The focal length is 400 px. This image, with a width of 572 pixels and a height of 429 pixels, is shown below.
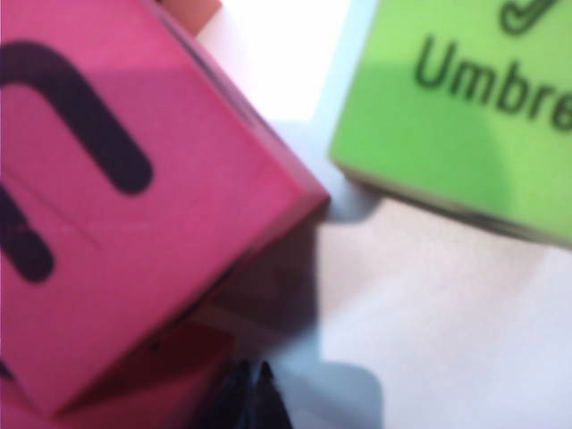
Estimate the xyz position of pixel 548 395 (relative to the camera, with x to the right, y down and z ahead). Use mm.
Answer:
(58, 41, 93)

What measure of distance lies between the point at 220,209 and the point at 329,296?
2.24 inches

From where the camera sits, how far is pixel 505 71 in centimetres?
4.5

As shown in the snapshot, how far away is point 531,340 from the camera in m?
0.093

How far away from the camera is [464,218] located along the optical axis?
9.2 centimetres

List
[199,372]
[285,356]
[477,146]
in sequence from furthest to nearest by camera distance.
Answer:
[285,356], [199,372], [477,146]

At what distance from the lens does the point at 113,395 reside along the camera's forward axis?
63 mm

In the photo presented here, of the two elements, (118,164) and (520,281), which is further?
(520,281)

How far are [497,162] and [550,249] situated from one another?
58 millimetres

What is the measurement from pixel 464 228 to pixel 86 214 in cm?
7.8

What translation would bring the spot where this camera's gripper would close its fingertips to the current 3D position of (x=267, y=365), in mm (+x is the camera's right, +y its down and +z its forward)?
(3, -4, -2)

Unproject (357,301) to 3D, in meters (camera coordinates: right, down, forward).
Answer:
(0.016, 0.021, 0.098)

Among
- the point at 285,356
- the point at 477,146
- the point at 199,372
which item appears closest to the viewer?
the point at 477,146

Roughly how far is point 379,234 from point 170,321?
5.6cm

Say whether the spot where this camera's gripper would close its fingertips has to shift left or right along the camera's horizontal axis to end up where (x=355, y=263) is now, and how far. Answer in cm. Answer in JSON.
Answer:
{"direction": "right", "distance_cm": 2.4}

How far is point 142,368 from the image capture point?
0.073m

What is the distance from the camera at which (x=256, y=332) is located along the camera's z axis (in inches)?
4.05

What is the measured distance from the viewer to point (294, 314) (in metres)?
0.101

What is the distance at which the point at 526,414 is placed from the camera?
0.094 metres

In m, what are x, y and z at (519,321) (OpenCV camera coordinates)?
(0.051, 0.024, 0.093)

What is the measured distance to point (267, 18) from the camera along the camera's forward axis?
98mm

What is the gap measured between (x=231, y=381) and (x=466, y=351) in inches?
2.13

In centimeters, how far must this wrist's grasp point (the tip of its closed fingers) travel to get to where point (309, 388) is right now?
1.6

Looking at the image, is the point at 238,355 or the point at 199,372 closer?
the point at 199,372

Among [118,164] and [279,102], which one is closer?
[118,164]

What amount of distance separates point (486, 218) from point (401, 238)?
3.9cm
